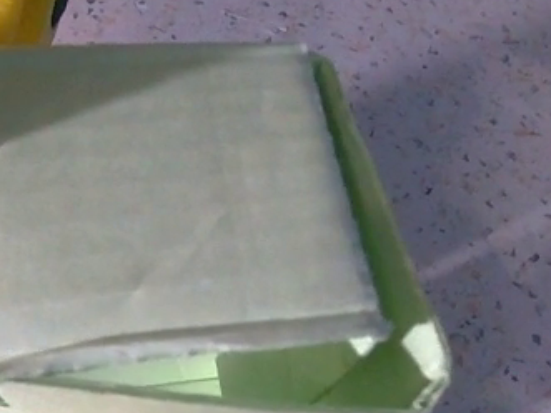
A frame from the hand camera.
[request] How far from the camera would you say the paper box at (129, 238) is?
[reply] 5.9 cm
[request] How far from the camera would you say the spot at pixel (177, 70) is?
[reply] 7.2 cm
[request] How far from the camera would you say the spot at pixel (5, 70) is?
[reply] 6.8 cm
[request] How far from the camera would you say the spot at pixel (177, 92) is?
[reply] 7.0 cm
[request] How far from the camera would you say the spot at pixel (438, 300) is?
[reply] 17.9 cm
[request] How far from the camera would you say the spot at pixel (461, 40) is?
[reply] 23.3 cm
